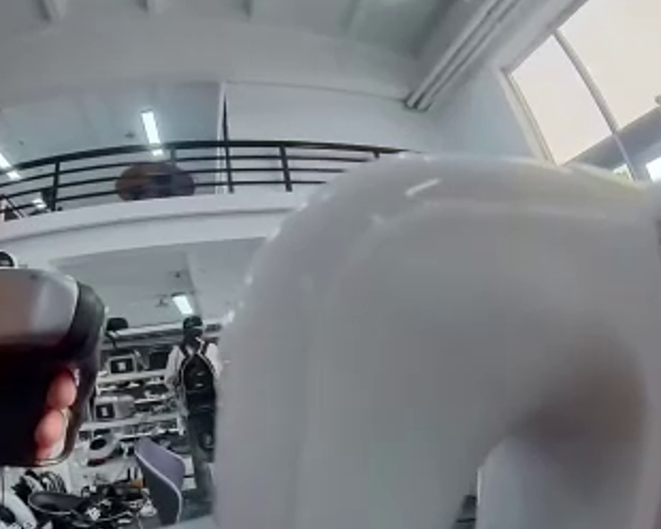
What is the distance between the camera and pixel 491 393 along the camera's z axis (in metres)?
0.08

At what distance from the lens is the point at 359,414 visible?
0.242 ft

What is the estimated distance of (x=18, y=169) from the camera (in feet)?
7.92

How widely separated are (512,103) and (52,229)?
4.60 meters

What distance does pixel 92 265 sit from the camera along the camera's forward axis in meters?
2.60

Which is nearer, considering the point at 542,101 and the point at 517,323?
the point at 517,323

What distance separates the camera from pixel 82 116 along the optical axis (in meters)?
3.78

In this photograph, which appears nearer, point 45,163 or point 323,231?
point 323,231

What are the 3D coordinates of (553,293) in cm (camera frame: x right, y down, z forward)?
(6.3, 0.6, 8.2)

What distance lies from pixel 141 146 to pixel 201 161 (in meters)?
0.60

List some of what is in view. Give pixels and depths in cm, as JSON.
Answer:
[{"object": "handle", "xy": [344, 498], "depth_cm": 6.6}]

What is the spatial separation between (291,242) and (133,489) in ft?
9.04

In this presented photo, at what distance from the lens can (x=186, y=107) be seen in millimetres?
4233

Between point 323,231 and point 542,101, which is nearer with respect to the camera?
point 323,231

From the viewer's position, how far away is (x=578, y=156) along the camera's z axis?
9.419ft

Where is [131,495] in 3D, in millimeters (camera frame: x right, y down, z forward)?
(-1451, 1623, 1675)

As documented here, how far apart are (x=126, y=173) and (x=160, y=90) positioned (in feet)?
6.01

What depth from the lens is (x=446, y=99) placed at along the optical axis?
406.9 centimetres
